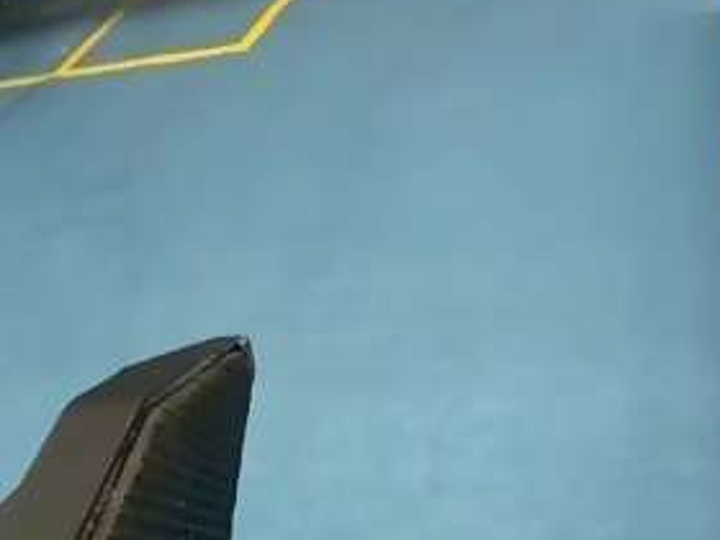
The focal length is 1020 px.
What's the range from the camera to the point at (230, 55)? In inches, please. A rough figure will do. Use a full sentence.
The point at (230, 55) is at a depth of 22 inches.
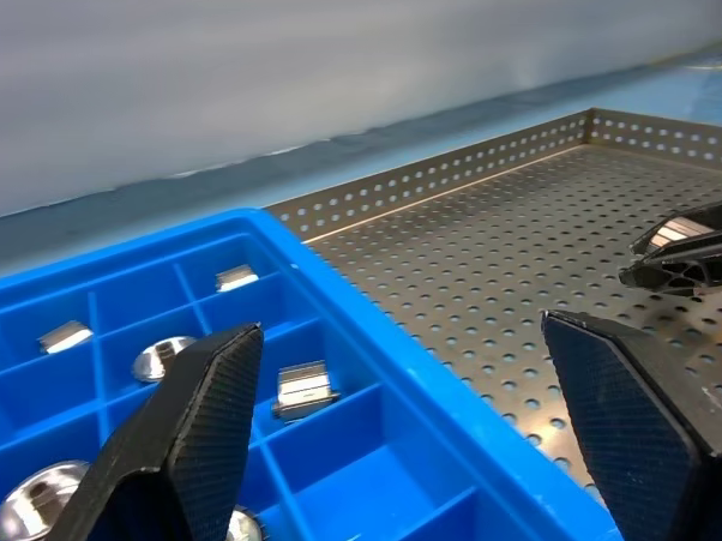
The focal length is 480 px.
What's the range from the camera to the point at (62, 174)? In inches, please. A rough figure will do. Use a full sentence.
The point at (62, 174) is at a depth of 20 inches.
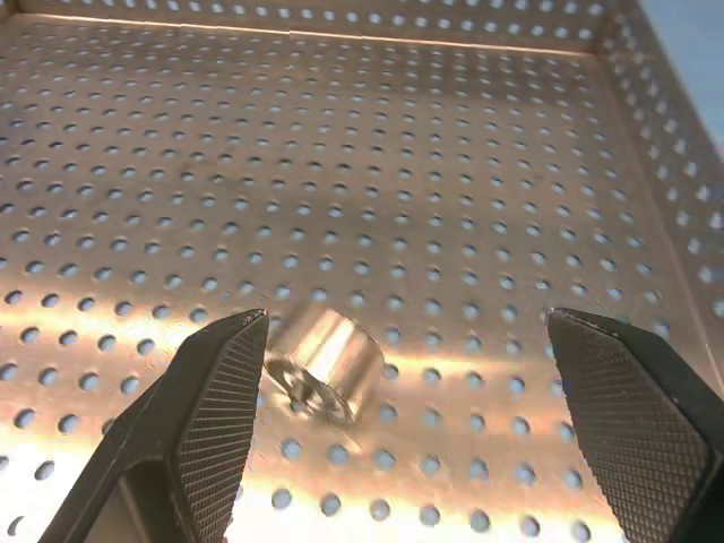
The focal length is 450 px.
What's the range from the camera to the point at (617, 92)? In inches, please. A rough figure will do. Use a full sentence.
The point at (617, 92) is at a depth of 11 inches.
